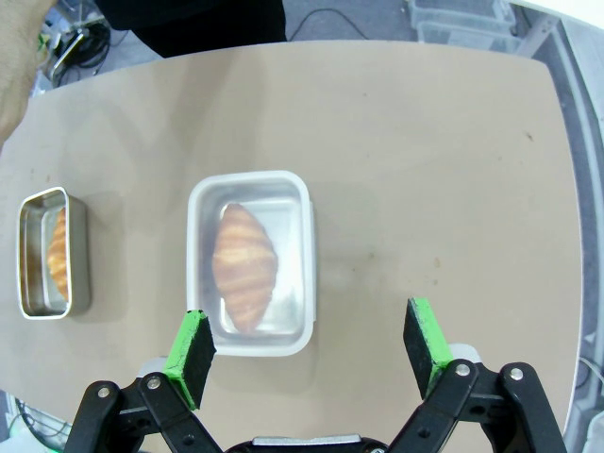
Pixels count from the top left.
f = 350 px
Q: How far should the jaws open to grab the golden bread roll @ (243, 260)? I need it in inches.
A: About 2.8 in, judging by the image.
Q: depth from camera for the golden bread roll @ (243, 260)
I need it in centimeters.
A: Estimated at 35.8 cm.
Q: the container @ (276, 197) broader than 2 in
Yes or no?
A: yes
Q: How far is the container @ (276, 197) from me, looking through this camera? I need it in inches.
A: Maybe 15.8 in.
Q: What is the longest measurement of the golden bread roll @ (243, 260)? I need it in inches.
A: Looks like 5.5 in.
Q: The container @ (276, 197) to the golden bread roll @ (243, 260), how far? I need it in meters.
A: I get 0.088 m.
